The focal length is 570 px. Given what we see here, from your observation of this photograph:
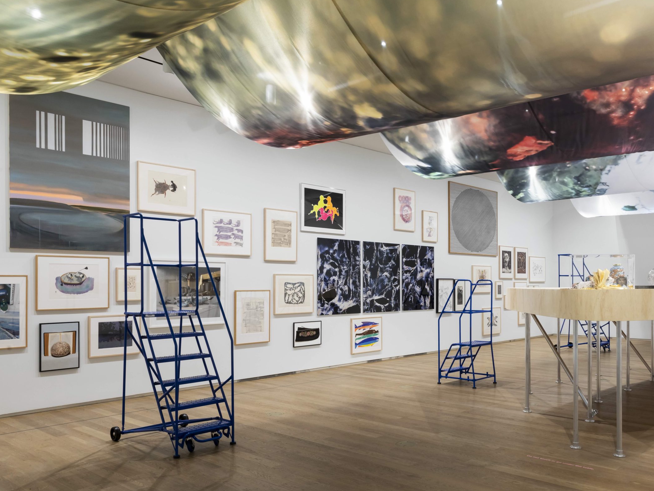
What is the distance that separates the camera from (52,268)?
19.4ft

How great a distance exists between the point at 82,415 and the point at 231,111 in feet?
12.5

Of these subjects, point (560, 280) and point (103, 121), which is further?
point (560, 280)

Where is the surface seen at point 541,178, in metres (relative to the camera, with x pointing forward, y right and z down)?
(6.75, 2.56, -0.80)

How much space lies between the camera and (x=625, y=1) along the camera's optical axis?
1.88 meters

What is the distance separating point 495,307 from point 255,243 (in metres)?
6.50

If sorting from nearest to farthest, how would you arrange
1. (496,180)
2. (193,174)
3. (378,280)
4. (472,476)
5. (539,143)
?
1. (472,476)
2. (539,143)
3. (193,174)
4. (378,280)
5. (496,180)

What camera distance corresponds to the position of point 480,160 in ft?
15.2

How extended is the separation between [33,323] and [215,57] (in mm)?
4064

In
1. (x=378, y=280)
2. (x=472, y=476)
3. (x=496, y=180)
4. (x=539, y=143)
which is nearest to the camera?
(x=472, y=476)

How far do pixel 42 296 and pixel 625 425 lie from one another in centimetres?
561

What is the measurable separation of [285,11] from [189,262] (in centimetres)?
489

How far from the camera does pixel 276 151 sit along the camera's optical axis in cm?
804

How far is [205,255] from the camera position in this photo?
7.23 metres

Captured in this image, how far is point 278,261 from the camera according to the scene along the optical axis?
7954mm

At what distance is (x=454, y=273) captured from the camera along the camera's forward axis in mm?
11179

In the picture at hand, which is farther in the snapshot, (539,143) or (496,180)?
(496,180)

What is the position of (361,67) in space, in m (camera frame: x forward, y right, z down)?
(2.45, 0.15, -0.76)

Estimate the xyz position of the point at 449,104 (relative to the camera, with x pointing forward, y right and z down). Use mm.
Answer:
(2526, 544, -625)

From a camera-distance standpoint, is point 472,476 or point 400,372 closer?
point 472,476

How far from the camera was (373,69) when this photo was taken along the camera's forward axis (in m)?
2.43

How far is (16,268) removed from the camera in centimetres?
573

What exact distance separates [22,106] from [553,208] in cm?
1233
